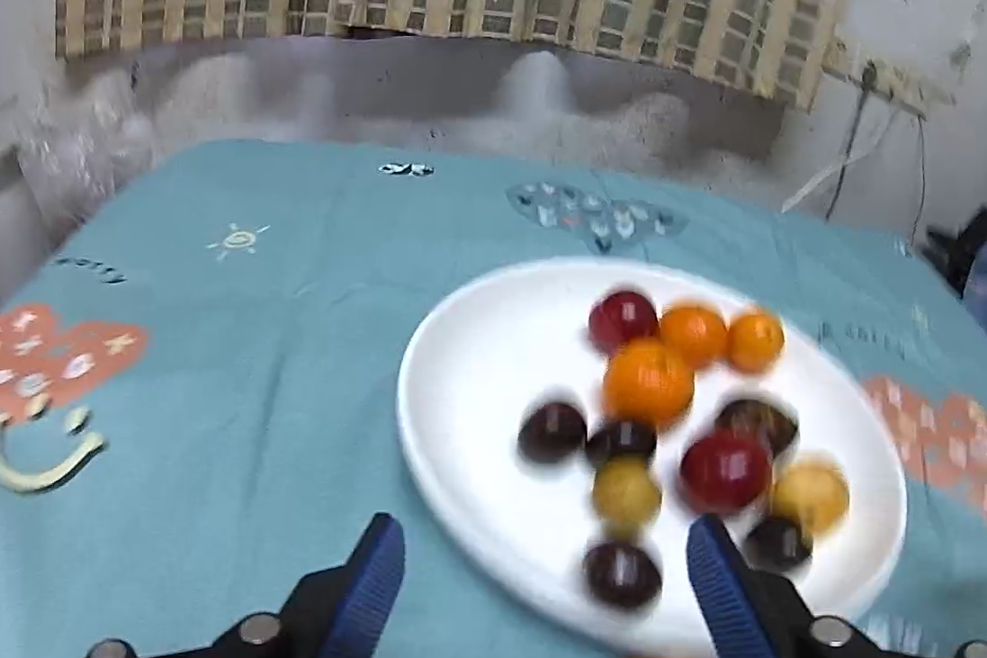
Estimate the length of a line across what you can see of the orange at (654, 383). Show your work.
Physical span ≈ 4.3 cm
Edge pixels: (605, 372), (693, 393)
Apparent span = √((693 − 605)² + (393 − 372)²) = 90 px
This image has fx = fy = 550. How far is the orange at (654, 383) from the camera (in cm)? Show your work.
Depth = focal length × physical span / apparent span = 550 × 4.3 / 90 = 26.3 cm
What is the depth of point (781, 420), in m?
0.257
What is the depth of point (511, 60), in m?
0.861
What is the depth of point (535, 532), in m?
0.215
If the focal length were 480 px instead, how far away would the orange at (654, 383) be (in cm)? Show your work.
Depth = focal length × physical span / apparent span = 480 × 4.3 / 90 = 22.9 cm
